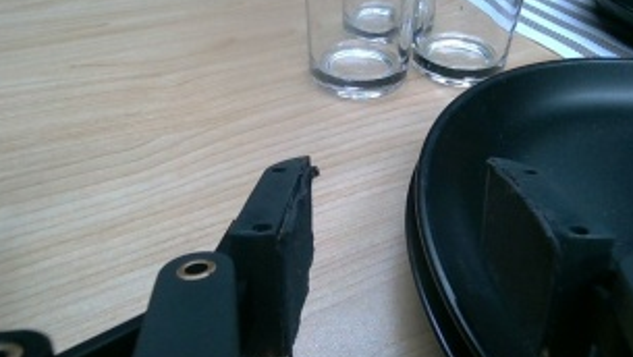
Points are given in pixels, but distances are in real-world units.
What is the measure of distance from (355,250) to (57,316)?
0.10 metres

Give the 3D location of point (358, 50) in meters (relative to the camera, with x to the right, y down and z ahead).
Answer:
(0.021, -0.065, 0.228)

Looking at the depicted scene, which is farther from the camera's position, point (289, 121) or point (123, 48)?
point (123, 48)

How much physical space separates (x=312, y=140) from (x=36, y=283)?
0.404ft

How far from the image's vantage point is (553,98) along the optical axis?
196 millimetres

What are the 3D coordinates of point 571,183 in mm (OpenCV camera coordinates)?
(102, 2, 171)

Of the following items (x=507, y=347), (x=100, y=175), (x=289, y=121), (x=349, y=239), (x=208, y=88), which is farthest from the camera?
(x=208, y=88)

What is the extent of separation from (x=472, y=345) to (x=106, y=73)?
255 mm

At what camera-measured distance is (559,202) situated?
7.6 centimetres

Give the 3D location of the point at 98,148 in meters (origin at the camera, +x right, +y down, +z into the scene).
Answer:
(-0.102, -0.014, 0.220)

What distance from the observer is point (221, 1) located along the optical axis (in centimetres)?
35.9

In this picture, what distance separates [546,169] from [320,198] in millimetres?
94

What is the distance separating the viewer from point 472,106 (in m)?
0.18

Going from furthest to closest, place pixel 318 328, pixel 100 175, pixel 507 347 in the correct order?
pixel 100 175
pixel 318 328
pixel 507 347

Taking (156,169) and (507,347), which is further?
(156,169)

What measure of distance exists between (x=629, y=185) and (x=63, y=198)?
0.23m

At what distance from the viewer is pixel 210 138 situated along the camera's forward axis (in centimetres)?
22.5

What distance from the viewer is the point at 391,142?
21.9 cm

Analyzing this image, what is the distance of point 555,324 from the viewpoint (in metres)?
0.07

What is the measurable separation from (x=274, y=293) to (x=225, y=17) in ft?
0.97

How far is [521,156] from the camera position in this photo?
0.18 metres

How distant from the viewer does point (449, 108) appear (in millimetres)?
171

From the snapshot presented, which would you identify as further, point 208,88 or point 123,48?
point 123,48
